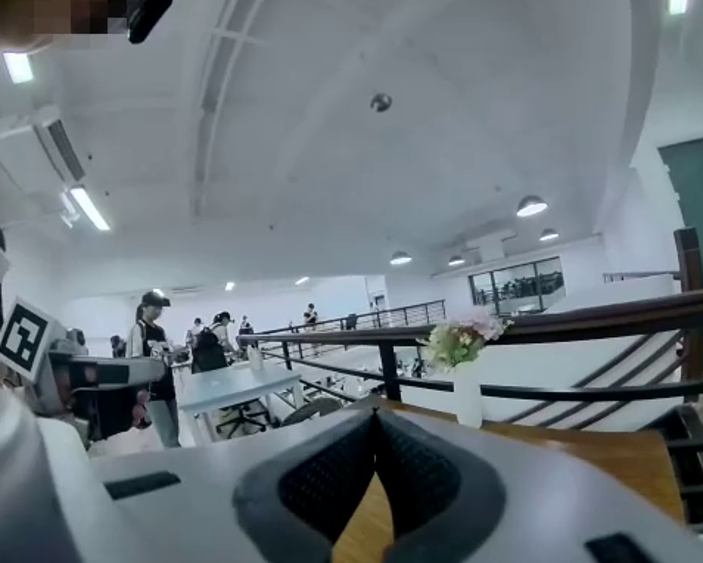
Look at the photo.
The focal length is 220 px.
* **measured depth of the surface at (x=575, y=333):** 38 cm.
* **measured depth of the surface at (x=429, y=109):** 242 cm.
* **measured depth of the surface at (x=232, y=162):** 292 cm.
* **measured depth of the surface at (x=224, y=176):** 313 cm.
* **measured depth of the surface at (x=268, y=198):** 394 cm.
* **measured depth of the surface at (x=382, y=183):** 393 cm.
